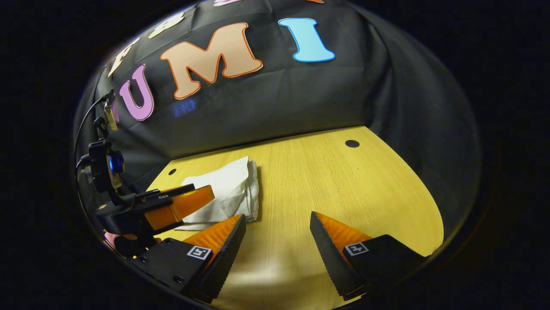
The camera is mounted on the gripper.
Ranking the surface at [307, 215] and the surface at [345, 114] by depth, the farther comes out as the surface at [345, 114].
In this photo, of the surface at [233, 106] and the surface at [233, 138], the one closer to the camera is the surface at [233, 106].
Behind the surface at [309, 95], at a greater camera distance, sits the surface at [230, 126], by 0.08m.
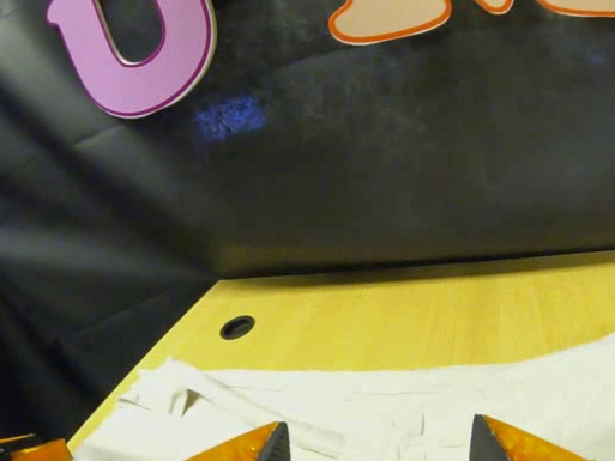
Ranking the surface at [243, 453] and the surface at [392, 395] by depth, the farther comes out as the surface at [392, 395].
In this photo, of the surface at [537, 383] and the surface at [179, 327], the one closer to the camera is the surface at [537, 383].
